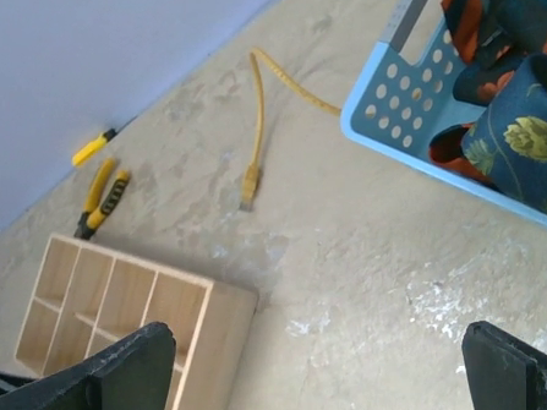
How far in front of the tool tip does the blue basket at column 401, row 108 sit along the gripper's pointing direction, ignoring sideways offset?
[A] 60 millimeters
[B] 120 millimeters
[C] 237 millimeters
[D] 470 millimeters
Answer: C
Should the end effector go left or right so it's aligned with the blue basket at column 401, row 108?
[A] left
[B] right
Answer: B
